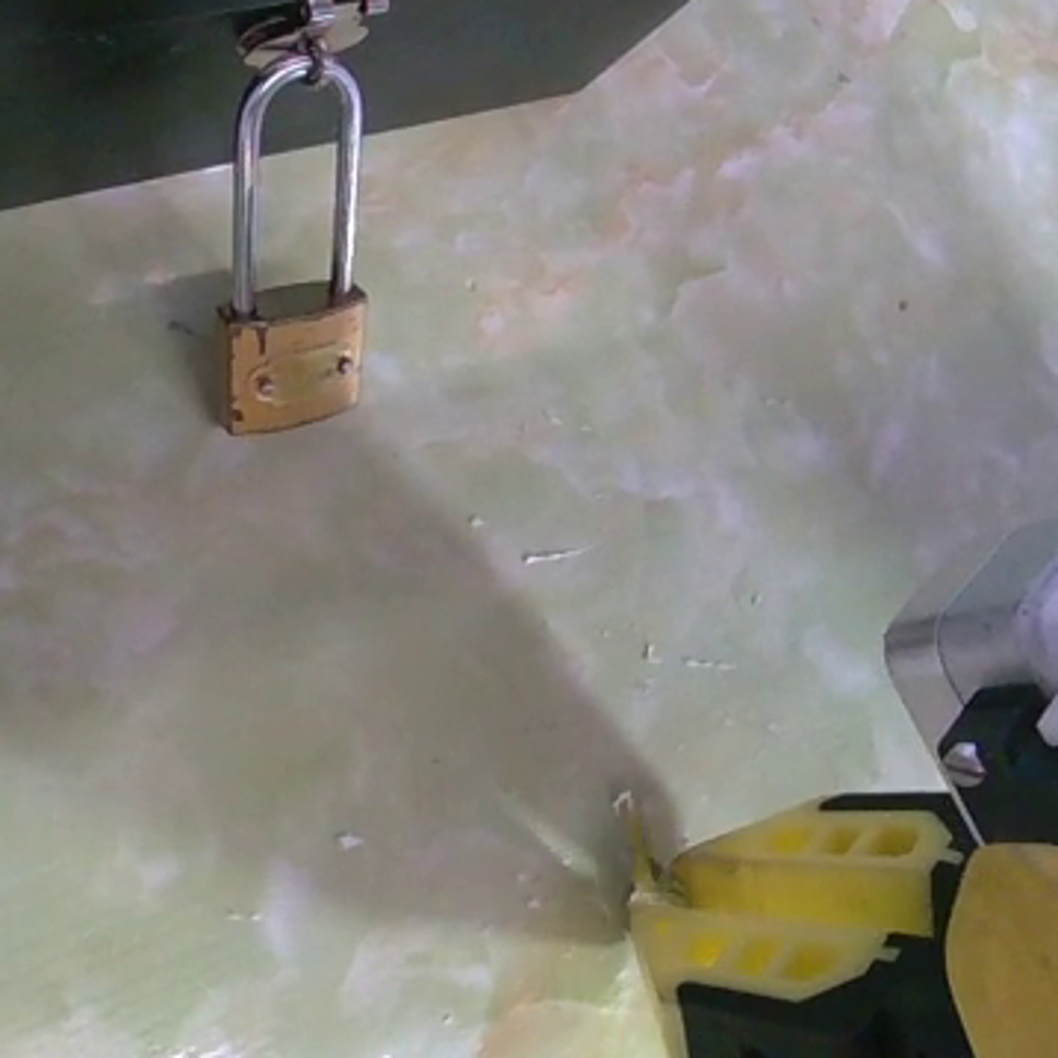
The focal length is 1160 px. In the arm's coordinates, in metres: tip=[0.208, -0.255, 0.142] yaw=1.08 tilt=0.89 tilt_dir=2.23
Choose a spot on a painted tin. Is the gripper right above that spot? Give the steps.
Painted tin: at (7, 57)
Where the gripper would land: (48, 810)
Gap right in the image ≈ -0.030 m
Gap up in the image ≈ 0.103 m
Image right, in the arm's axes = (cos(yaw), sin(yaw)) = (cos(1.08), sin(1.08)) = (0.471, 0.882)
Image up, in the arm's axes = (-sin(yaw), cos(yaw)) = (-0.882, 0.471)
Move = gap right · image right + gap up · image up = -0.030 · (0.471, 0.882) + 0.103 · (-0.882, 0.471) = (-0.105, 0.022) m
Goal = tip + move = (0.208, -0.255) + (-0.105, 0.022) = (0.103, -0.233) m
Distance to move = √((-0.105)² + 0.022²) = 0.107 m
Lined up (within 0.02 m)? 0.107 ≥ 0.02, so no
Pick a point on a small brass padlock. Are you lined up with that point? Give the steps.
Small brass padlock: at (296, 361)
Where the gripper would land: (48, 810)
Gap right in the image ≈ 0.035 m
Gap up in the image ≈ 0.085 m
Image right, in the arm's axes = (cos(yaw), sin(yaw)) = (cos(1.08), sin(1.08)) = (0.471, 0.882)
Image up, in the arm's axes = (-sin(yaw), cos(yaw)) = (-0.882, 0.471)
Move = gap right · image right + gap up · image up = 0.035 · (0.471, 0.882) + 0.085 · (-0.882, 0.471) = (-0.058, 0.071) m
Goal = tip + move = (0.208, -0.255) + (-0.058, 0.071) = (0.150, -0.184) m
Distance to move = √((-0.058)² + 0.071²) = 0.092 m
Lined up (within 0.02 m)? 0.092 ≥ 0.02, so no
